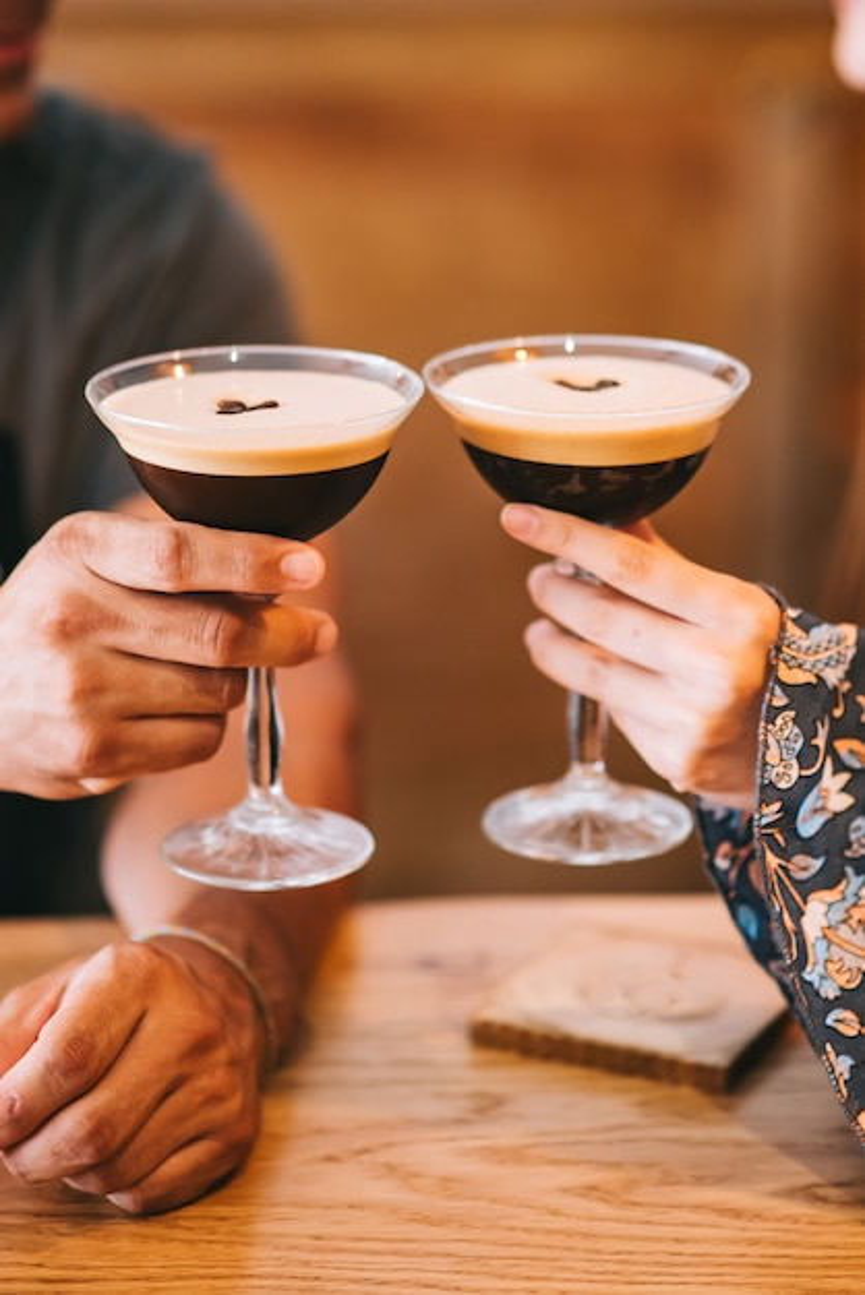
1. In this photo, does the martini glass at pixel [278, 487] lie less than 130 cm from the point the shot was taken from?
Yes.
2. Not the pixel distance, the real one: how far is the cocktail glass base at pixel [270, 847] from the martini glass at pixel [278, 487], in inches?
5.0 in.
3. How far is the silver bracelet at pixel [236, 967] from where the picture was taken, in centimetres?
84.0 cm.
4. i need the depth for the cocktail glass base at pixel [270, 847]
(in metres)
0.818 m.
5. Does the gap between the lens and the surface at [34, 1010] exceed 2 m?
No.
